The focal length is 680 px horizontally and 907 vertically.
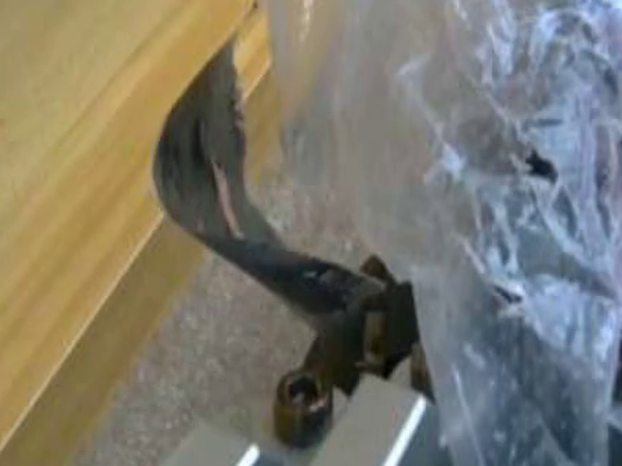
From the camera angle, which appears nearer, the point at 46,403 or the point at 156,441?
the point at 46,403

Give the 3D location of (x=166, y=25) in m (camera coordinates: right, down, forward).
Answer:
(-0.080, -0.089, 0.398)

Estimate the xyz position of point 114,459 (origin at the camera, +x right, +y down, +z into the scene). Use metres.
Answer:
(-0.107, 0.094, 0.399)

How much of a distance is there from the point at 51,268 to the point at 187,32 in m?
0.124

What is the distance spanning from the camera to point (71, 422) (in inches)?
14.44

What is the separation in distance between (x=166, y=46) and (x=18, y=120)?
3.15 inches

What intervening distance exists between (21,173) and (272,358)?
154 mm

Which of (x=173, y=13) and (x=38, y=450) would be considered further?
(x=173, y=13)

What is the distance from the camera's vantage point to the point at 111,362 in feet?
1.251

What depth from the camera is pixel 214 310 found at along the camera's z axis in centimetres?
42.3

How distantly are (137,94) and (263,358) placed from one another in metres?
0.134

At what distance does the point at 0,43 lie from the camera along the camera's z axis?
382 mm

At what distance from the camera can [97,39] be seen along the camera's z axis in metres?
0.390

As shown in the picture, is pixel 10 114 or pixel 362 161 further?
pixel 10 114

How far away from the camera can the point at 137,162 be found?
0.366 m

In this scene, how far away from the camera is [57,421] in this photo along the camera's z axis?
0.351 metres

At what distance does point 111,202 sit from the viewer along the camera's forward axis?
1.171ft
